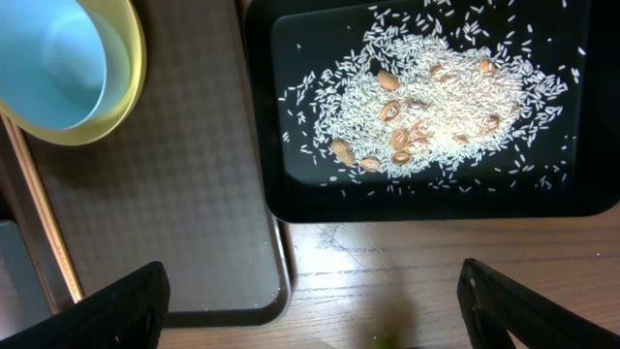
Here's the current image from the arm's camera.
The depth at pixel column 204, row 264 is 34.5 centimeters.
Between pixel column 169, row 325 and pixel column 131, row 60, the more distant from the lens is pixel column 169, row 325.
Depth-wise, of pixel column 67, row 252 and pixel column 296, row 182, the nearer is pixel column 296, row 182.
A string stretched from pixel column 117, row 125 to pixel column 296, row 182 would measure 19.5 centimeters.
Pixel column 117, row 125 is at a depth of 32.2 centimeters.
Pixel column 43, row 158 appears at a camera distance of 34.7 centimeters.
Pixel column 169, row 325 and pixel column 204, row 264 are 9.6 centimeters apart.
The distance from pixel column 131, row 60 to pixel column 43, row 158 is 16.8 centimeters.
